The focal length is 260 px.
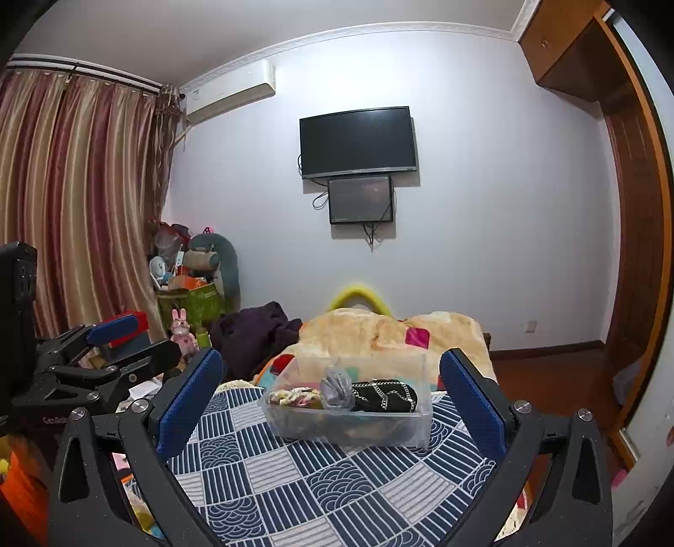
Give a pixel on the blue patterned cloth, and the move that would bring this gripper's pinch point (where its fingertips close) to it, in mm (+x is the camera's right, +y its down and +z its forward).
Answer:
(320, 484), offset (-12, 230, 132)

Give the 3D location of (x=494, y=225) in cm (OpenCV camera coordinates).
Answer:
(102.3, -33.7, 135.8)

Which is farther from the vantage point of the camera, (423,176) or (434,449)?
(423,176)

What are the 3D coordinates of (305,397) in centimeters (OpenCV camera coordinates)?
(-3.3, 16.8, 34.2)

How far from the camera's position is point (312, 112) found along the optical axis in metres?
1.511

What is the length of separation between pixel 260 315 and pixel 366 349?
41.4cm

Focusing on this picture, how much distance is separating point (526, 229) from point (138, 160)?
9.512 ft

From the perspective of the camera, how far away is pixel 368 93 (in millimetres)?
1386

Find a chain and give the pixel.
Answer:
(385, 397)

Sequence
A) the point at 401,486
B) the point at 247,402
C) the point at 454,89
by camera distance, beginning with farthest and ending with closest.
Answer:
the point at 454,89 → the point at 247,402 → the point at 401,486

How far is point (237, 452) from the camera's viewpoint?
0.327 meters

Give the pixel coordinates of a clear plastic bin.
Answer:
[417, 425]

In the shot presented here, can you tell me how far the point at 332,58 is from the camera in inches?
54.09

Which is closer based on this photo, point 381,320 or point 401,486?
point 401,486

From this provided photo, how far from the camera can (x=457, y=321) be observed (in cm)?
86.3

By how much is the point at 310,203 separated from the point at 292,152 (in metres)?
0.388

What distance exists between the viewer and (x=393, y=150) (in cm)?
137.6

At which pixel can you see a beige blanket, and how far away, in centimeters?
[378,332], 87.3 centimeters

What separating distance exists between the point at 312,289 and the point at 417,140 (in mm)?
1201

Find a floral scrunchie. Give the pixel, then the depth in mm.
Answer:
(291, 395), 341 mm

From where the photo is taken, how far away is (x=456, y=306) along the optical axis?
1.531 m

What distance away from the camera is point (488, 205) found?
1344mm
